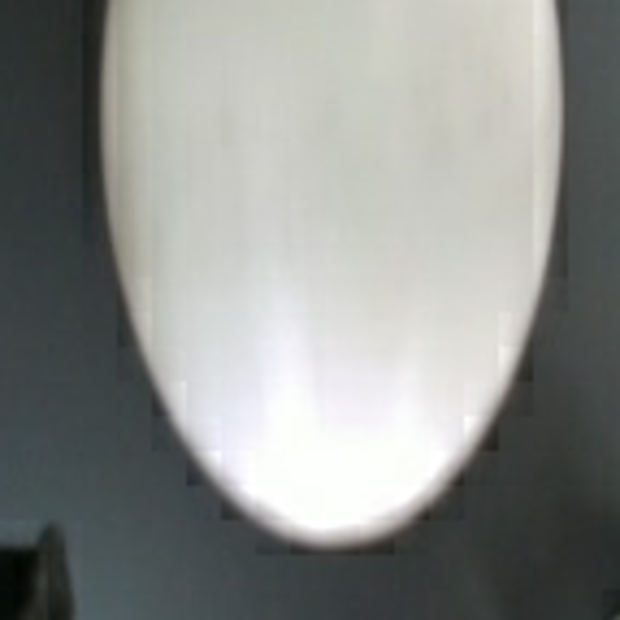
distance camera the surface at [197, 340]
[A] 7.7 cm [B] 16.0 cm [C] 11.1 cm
A

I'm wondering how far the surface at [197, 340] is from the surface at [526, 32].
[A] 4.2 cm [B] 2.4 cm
A

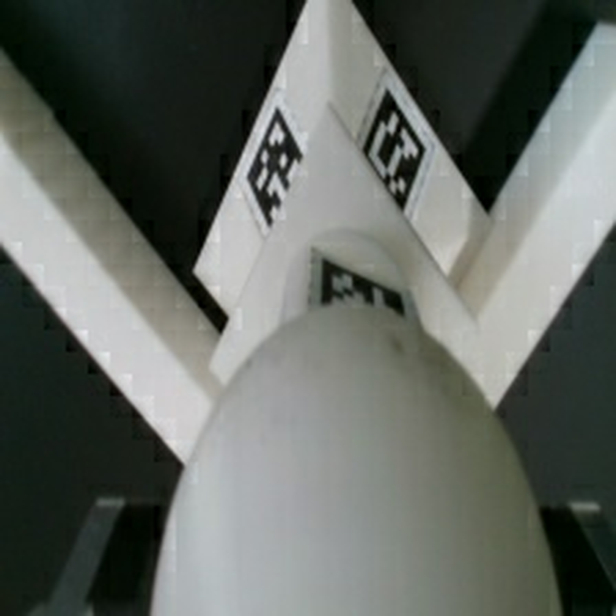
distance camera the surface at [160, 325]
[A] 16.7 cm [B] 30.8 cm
A

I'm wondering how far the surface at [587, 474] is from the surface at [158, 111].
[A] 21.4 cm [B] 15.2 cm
A

